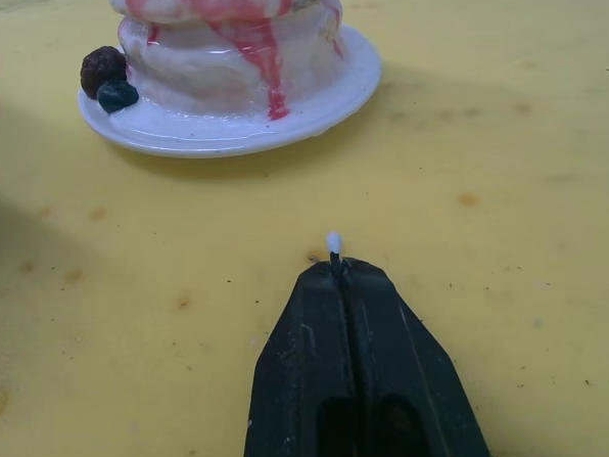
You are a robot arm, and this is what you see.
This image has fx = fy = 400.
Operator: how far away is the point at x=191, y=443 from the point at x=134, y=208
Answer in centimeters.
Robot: I get 7.8 centimeters.
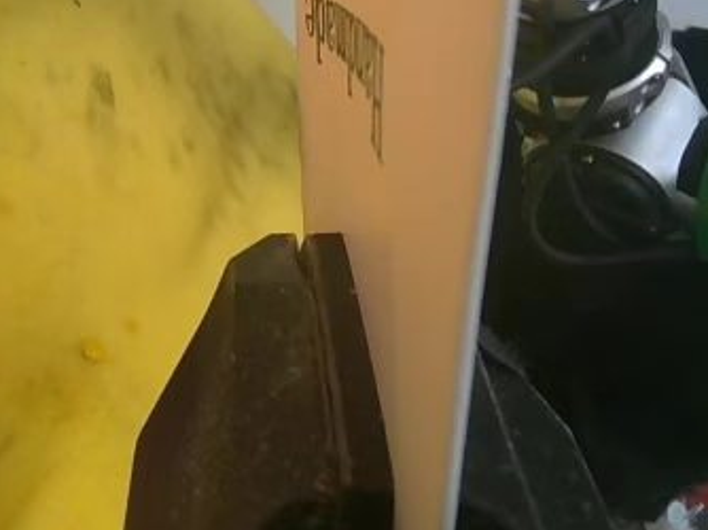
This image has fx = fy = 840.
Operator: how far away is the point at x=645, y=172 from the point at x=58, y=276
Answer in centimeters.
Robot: I get 24.7 centimeters.
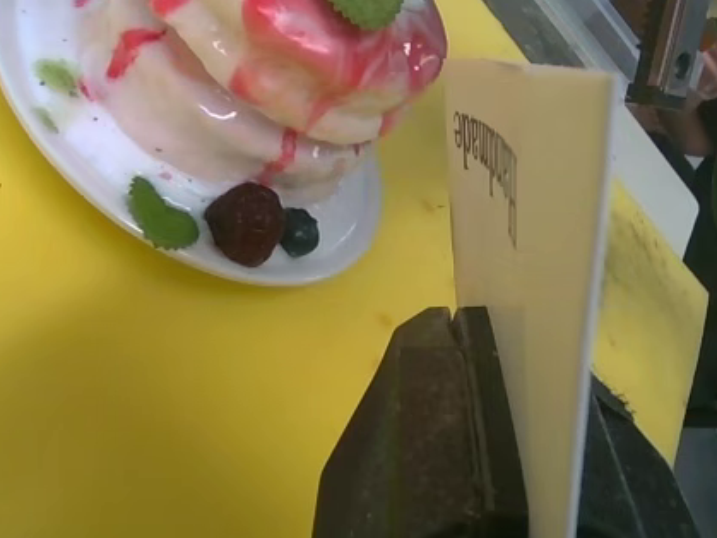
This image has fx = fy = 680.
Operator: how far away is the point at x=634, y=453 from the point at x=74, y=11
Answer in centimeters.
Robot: I get 17.2 centimeters.
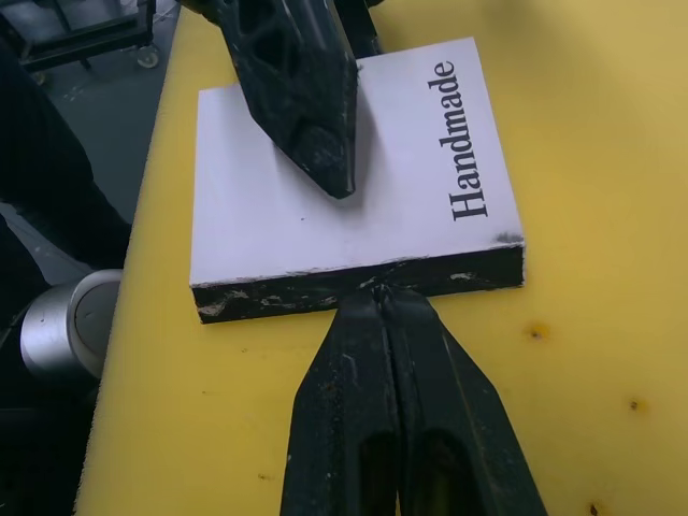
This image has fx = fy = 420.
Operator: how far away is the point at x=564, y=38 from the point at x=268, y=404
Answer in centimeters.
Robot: I get 15.1 centimeters.
